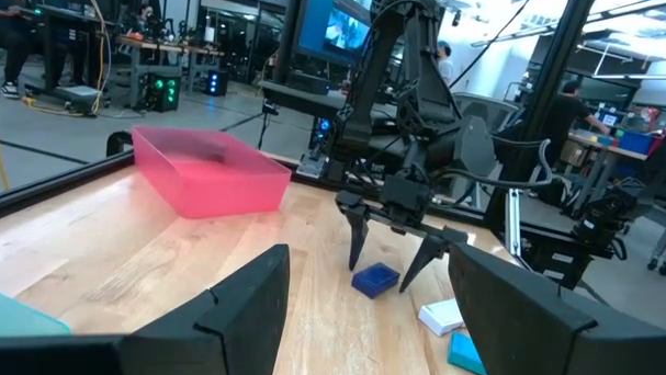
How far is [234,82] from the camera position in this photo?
16.411ft

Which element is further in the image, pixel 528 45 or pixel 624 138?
pixel 528 45

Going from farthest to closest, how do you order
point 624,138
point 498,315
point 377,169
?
1. point 624,138
2. point 377,169
3. point 498,315

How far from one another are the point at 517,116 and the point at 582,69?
4757 mm

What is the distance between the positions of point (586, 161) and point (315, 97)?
4247 mm

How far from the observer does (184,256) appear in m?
0.421

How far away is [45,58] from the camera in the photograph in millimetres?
3579

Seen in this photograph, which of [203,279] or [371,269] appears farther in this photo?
[371,269]

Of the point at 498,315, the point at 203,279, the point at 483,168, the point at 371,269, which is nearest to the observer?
the point at 498,315

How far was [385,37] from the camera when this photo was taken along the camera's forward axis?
637mm

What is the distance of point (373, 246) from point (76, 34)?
14.356ft

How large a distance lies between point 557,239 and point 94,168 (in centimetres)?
90.0

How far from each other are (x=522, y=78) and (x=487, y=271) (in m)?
4.665

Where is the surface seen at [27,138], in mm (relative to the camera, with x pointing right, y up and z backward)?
(-2388, 382, -2778)

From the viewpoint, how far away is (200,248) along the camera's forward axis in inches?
17.44

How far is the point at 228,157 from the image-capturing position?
735mm

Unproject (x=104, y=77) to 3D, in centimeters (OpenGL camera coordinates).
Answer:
(-242.0, 116.9, -377.4)

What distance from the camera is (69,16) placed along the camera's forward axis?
350.6 cm

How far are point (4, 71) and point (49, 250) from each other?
450.6cm

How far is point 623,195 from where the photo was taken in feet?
2.383

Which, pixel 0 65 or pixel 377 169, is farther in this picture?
pixel 0 65

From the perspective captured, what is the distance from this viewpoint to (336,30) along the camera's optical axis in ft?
3.747

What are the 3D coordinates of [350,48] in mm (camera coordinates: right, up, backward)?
(60, 476, -1226)
